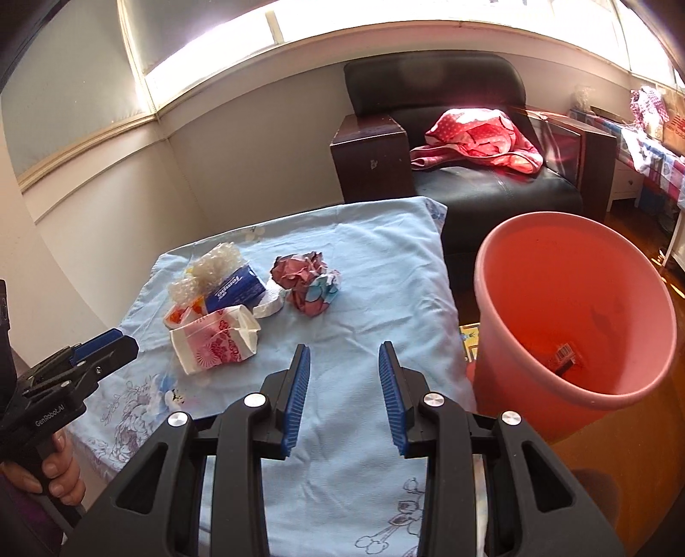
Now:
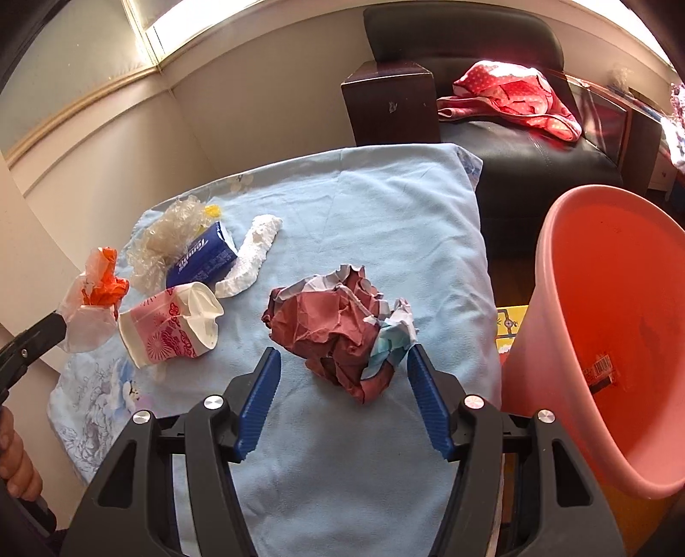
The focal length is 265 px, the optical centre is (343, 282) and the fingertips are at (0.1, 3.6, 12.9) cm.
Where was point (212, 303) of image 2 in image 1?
[252, 321]
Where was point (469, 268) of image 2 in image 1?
[433, 283]
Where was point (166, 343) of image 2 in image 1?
[214, 353]
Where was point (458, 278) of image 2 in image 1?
[426, 290]
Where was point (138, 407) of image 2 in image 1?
[178, 410]
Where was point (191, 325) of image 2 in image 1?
[241, 335]
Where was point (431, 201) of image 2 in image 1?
[406, 242]
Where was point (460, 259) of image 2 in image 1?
[427, 278]
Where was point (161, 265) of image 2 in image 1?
[205, 294]
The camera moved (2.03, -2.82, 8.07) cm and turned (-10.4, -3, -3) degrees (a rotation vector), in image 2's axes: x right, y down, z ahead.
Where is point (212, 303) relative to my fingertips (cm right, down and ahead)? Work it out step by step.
Match in image 1: (252, 321)
Lens distortion: too large to triangulate
Depth by eye: about 18.4 cm
Right of the camera: about -10.0 cm
Down from the camera: about 1.6 cm
From the fingertips = (right, down, depth) - fingertips = (-10.0, 1.6, 18.4) - (0.1, 3.6, 12.9) = (-10.1, -2.0, 5.5) cm
Is that point where the fingertips would close? no
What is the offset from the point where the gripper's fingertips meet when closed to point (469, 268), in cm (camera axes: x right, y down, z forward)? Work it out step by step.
Match in image 1: (433, 283)
Lens distortion: too large to triangulate
Depth by eye: about 15.1 cm
Right of the camera: about 7.8 cm
Down from the camera: about -0.9 cm
From the fingertips = (right, down, depth) - fingertips = (7.8, -0.9, 15.1) - (0.1, 3.6, 12.9) = (7.7, -4.5, 2.2) cm
Is that point where the fingertips would close? no
